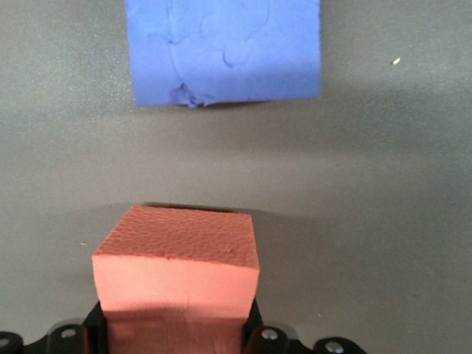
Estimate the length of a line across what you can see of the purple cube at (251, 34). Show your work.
Real size ~ 6.0 cm
Endpoints: (127, 34), (320, 34)
Size in the image = 320 - 127 = 193 px
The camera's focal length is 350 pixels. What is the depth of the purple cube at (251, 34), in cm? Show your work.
Distance from the camera = focal length * real size / size in the image = 350 * 6.0 / 193 = 10.9 cm
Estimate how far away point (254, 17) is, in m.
0.108
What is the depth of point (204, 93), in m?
0.115
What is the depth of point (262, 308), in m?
0.199
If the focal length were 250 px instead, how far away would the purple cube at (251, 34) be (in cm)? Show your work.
Distance from the camera = focal length * real size / size in the image = 250 * 6.0 / 193 = 7.8 cm
